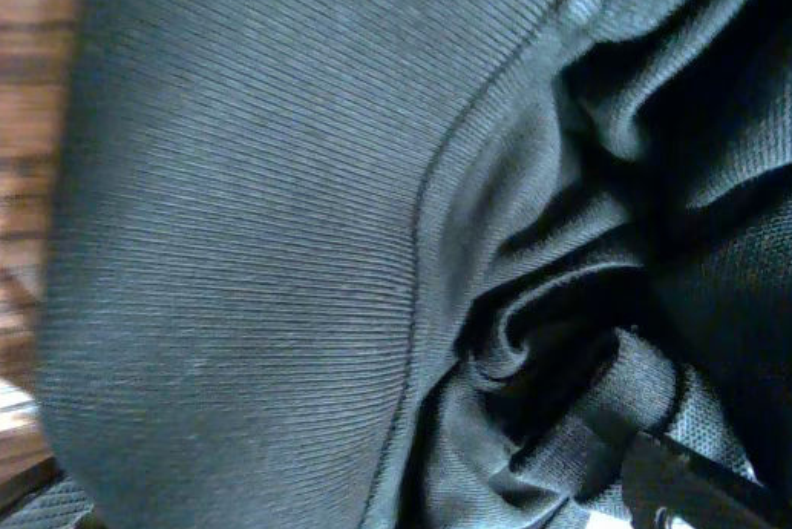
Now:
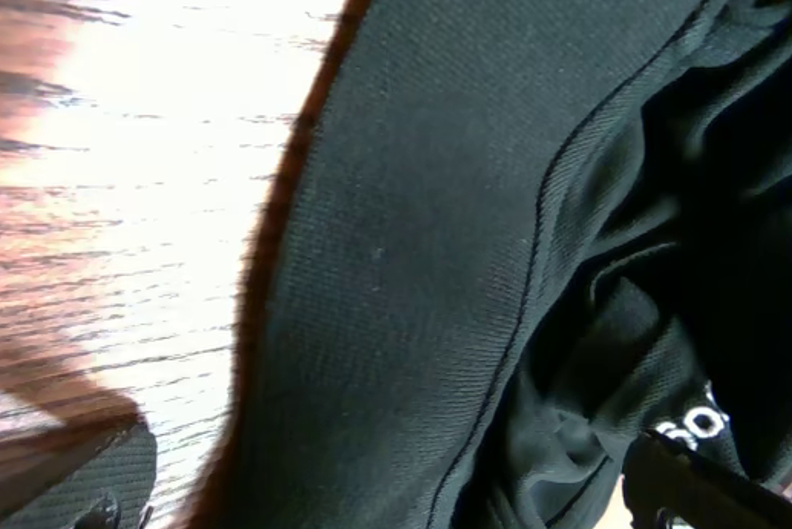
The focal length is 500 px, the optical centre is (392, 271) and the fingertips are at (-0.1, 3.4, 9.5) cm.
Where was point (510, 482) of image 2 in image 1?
out of view
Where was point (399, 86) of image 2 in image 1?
[174, 118]
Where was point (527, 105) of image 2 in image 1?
[372, 112]
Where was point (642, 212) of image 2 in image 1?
[571, 217]
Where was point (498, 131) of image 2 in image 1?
[342, 151]
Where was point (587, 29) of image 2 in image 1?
[424, 6]
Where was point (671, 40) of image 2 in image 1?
[550, 10]
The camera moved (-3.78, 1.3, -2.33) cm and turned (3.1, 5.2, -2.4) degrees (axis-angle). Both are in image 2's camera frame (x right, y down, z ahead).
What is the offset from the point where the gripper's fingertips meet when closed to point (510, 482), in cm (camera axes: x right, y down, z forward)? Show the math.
Same point in image 1: out of view, so can't triangulate
Estimated depth ≈ 14.7 cm
Right of the camera = (x - centre x) × depth / focal length = (510 - 392) × 14.7 / 500 = 3.5 cm
Down from the camera = (y - centre y) × depth / focal length = (482 - 271) × 14.7 / 500 = 6.2 cm
Offset = (right, down, depth) - fingertips = (3.5, 6.2, 14.7) - (-0.1, 3.4, 9.5) = (3.6, 2.8, 5.2) cm
Between the fingers? no
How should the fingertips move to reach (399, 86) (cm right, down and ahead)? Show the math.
Same point in image 1: (174, 118)
Lens distortion: small
With the camera's turn undone = (174, 118) rotated by (-3.1, -5.2, 2.4) degrees = (128, 131)
Disparity in x = 128 - 399 = -271 px
Pixels from centre = 128 - 392 = -264 px
Depth = (focal length × move right - pixels from centre × move ahead) / disparity = (500 × (-3.78) - (-264) × (-2.33)) / (-271) = (-1890 - 615.12) / (-271) = -2505.12 / (-271) = 9.2 cm
Right of the camera = (x - centre x) × depth / focal length = (399 - 392) × 9.2 / 500 = 0.1 cm
Down from the camera = (y - centre y) × depth / focal length = (86 - 271) × 9.2 / 500 = -3.4 cm
Offset = (right, down, depth) - fingertips = (0.1, -3.4, 9.2) - (-0.1, 3.4, 9.5) = (0.2, -6.8, -0.3) cm
Between the fingers? no
